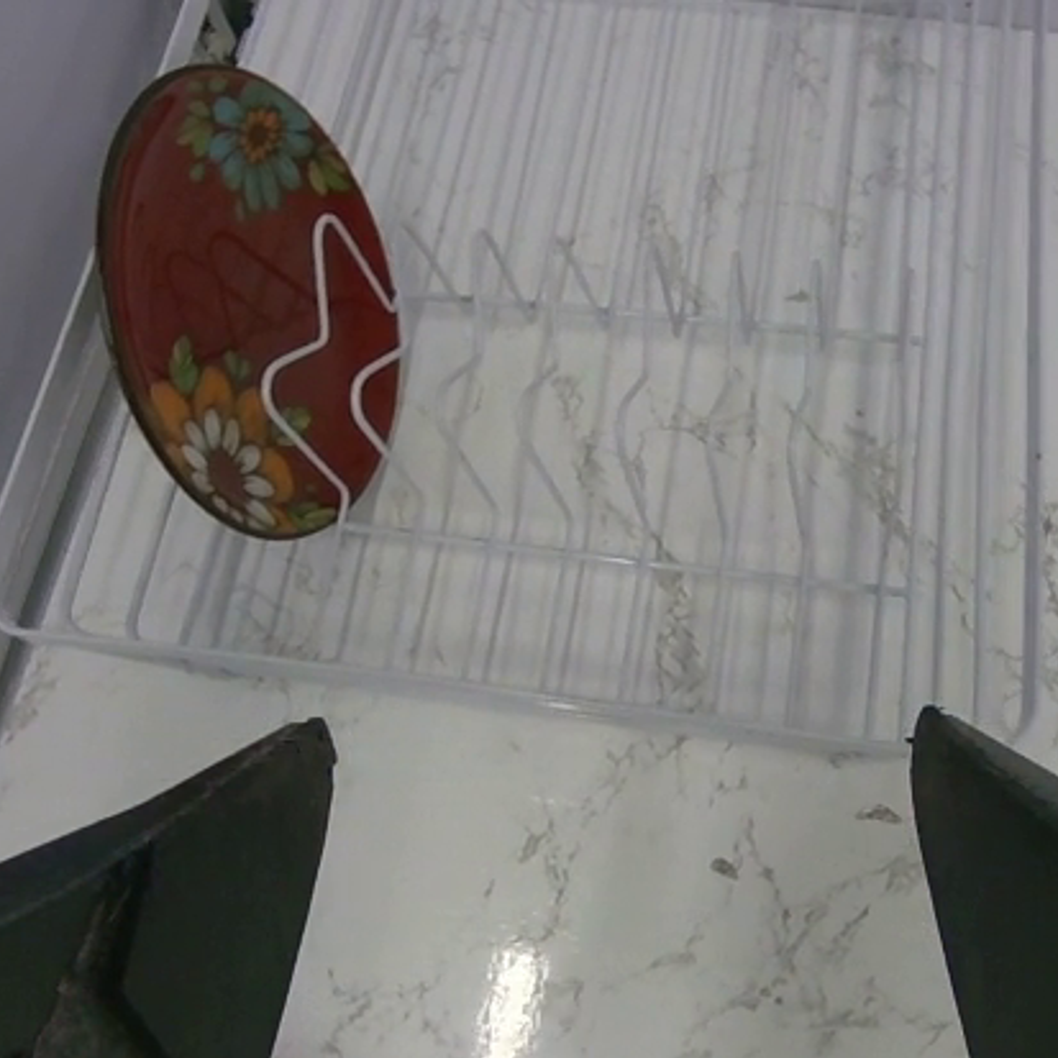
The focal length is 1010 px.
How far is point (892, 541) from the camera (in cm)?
41.0
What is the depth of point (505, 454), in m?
0.427
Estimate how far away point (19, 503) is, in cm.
43.4
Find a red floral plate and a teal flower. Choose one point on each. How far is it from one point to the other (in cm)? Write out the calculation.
Red floral plate: at (224, 178), depth ≈ 34.0 cm
Teal flower: at (260, 142), depth ≈ 35.1 cm
Difference across the image ≈ 1.9 cm
Depth difference = 35.1 - 34.0 = 1.1 cm
Straight-line distance = sqrt(difference across the image^2 + depth difference^2) = sqrt(1.9^2 + 1.1^2) = 2.2 cm
